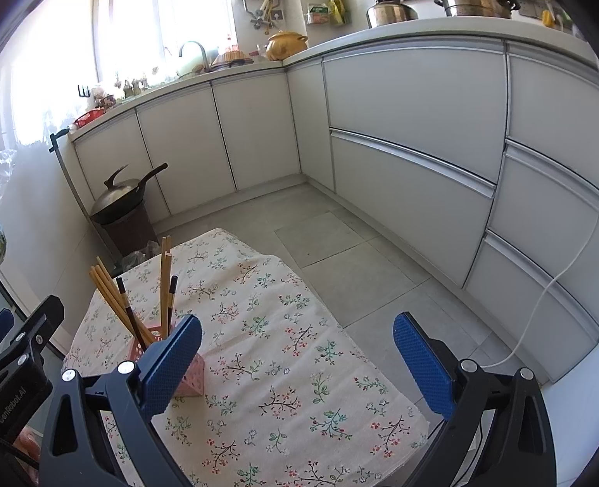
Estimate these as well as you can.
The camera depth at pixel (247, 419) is 25.1 centimetres.
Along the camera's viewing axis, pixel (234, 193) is 132.0 centimetres out.
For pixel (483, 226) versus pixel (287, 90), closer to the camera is pixel (483, 226).
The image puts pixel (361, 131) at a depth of 76.1 centimetres.
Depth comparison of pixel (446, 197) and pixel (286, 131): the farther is pixel (286, 131).
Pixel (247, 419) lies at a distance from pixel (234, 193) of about 122.8 centimetres.
